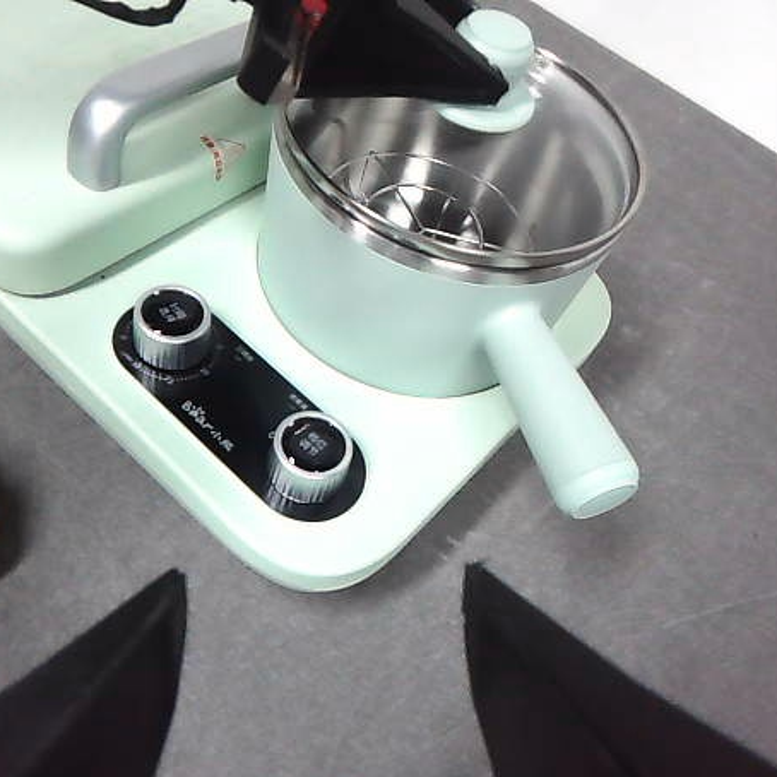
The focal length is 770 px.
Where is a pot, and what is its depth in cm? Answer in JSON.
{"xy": [430, 240], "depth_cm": 28.5}
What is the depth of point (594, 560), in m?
0.39
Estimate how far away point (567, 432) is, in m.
0.28
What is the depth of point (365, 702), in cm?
33.1
